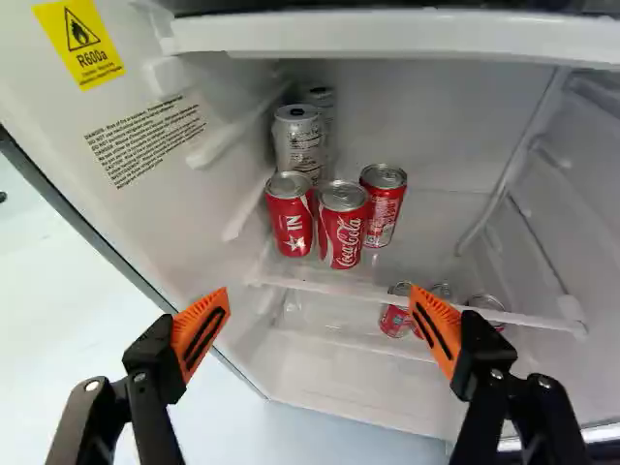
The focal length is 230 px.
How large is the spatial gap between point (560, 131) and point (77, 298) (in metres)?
1.22

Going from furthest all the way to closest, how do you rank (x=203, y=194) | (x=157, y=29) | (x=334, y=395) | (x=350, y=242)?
(x=334, y=395) > (x=350, y=242) > (x=203, y=194) > (x=157, y=29)

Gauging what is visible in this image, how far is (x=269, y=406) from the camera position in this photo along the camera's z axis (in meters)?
0.51

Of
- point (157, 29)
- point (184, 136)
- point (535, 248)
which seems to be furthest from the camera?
point (535, 248)

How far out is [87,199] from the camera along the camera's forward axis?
0.396 ft

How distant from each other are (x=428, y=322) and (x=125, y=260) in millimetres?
207

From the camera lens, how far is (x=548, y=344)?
0.28 m

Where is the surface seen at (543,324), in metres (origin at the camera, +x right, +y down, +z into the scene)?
(0.245, 0.089, 0.246)

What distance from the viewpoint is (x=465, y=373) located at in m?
0.11

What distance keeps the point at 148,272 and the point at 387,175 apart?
256 mm

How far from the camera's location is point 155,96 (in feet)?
0.47

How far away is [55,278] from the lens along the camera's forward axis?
779mm

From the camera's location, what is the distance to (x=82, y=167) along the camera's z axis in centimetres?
11.5

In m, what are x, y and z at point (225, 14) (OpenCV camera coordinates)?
(-0.052, -0.127, 0.126)

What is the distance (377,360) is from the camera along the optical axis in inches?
21.74

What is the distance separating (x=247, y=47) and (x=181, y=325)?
164 millimetres

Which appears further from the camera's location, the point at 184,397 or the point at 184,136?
the point at 184,397

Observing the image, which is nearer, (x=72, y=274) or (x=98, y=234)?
(x=98, y=234)

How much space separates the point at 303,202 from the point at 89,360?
2.476 feet

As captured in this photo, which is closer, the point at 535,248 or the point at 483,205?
the point at 535,248

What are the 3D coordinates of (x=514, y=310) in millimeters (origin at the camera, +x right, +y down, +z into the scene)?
(299, 104, 348)

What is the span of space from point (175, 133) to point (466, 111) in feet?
1.28

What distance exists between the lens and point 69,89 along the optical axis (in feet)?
0.34
